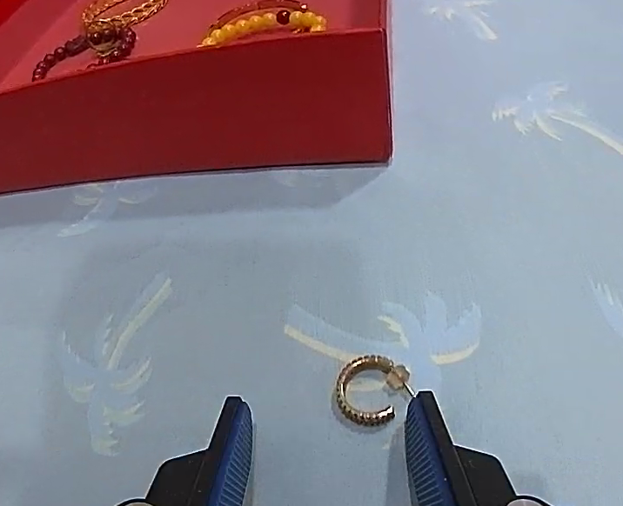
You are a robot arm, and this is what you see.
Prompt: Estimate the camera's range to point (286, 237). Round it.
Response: Depth: 7 inches.

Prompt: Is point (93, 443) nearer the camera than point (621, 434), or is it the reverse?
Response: That's point (621, 434).

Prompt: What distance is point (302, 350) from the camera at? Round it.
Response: It's 6 inches away.

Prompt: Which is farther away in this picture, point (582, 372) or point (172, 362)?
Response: Point (172, 362) is the more distant one.

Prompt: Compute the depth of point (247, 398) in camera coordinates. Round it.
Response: About 5 inches.

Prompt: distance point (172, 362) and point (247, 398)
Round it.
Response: Around 1 inch.

